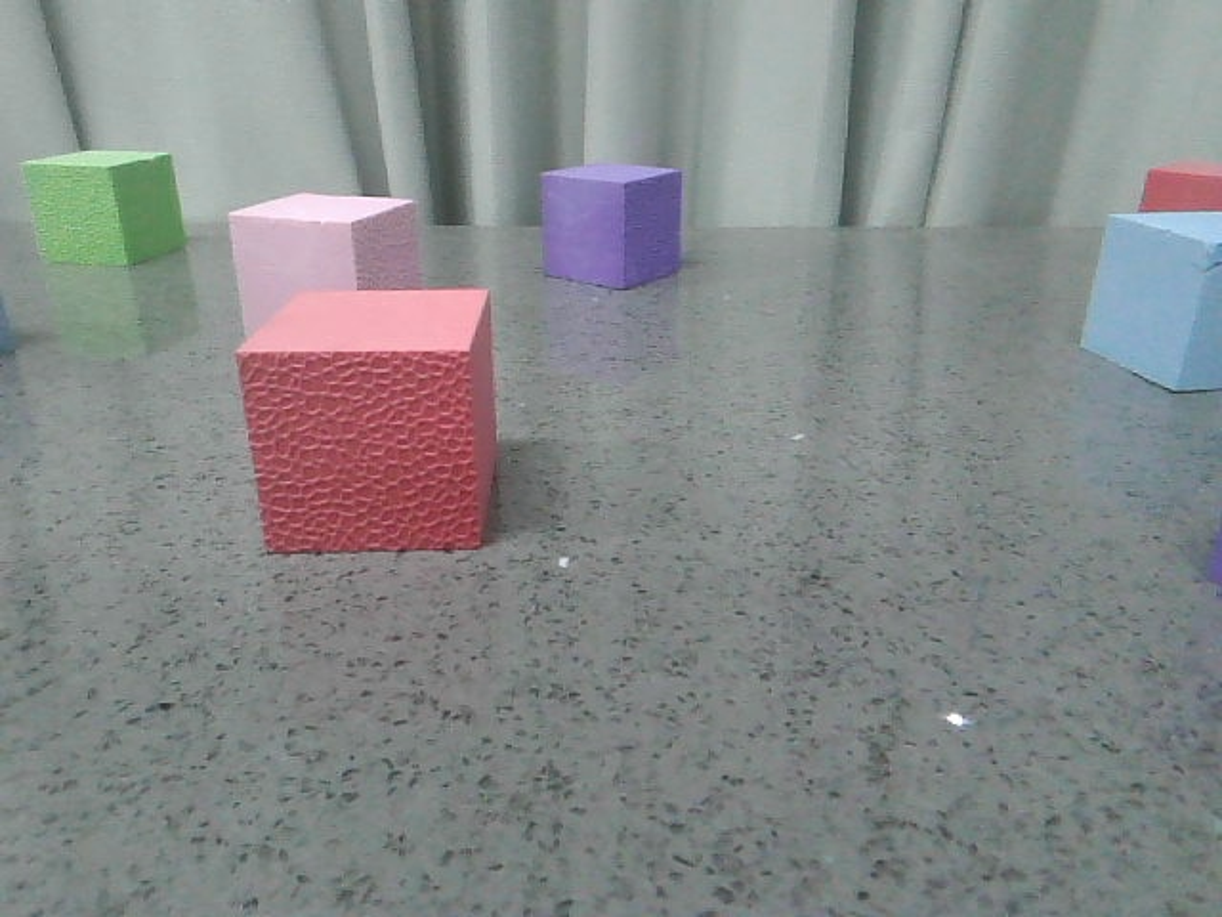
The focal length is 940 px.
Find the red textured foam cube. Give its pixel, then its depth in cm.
(373, 413), 25.0 cm
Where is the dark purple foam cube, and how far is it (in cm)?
(617, 228), 51.8 cm
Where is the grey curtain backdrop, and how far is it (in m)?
(768, 113), 0.676 m
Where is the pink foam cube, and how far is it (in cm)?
(310, 243), 41.0 cm
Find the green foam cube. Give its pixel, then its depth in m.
(88, 209), 0.561 m
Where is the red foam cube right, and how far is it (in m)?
(1163, 190), 0.545 m
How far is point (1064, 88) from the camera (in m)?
0.713
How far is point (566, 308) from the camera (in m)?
0.558
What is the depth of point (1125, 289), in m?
0.399
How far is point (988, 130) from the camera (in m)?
0.675
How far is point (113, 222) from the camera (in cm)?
56.2
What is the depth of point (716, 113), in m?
0.710
